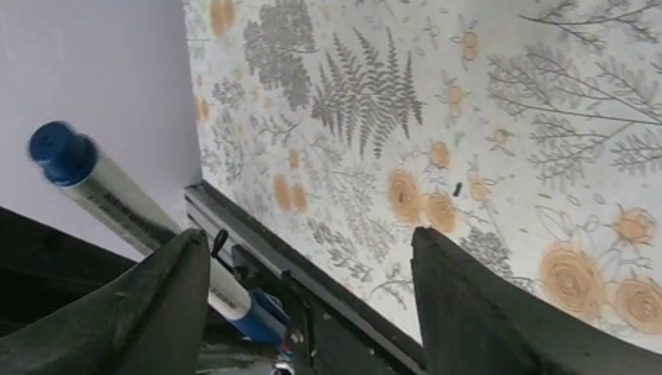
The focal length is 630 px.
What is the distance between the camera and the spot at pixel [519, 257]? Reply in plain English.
Looking through the camera, the spot at pixel [519, 257] is about 37.1 centimetres away.
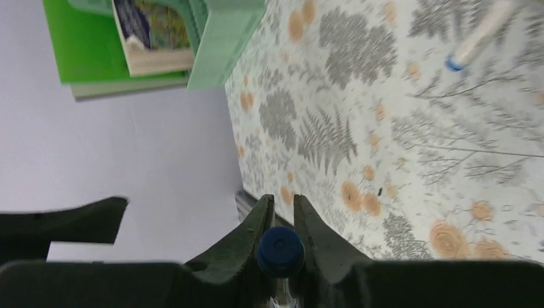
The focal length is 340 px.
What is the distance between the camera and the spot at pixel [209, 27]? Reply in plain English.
Looking through the camera, the spot at pixel [209, 27] is about 53.6 centimetres away.
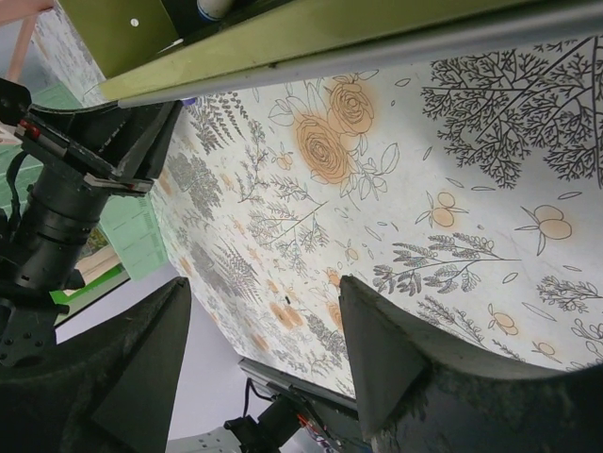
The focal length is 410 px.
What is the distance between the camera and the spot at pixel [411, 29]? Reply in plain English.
Looking through the camera, the spot at pixel [411, 29] is about 7.3 centimetres away.
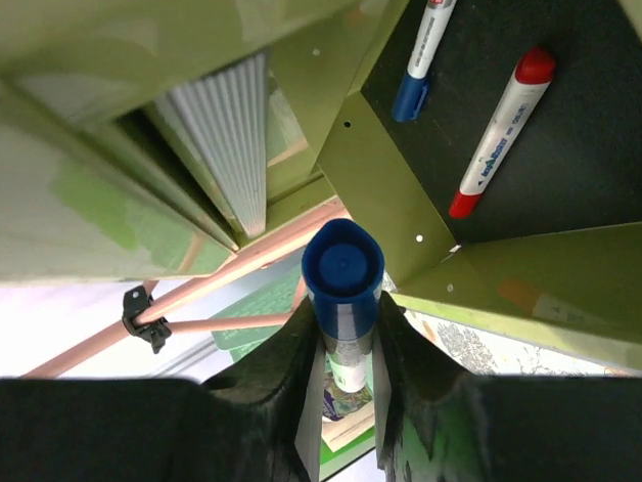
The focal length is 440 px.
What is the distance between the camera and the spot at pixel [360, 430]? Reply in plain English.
Looking through the camera, the spot at pixel [360, 430] is about 80.6 centimetres away.
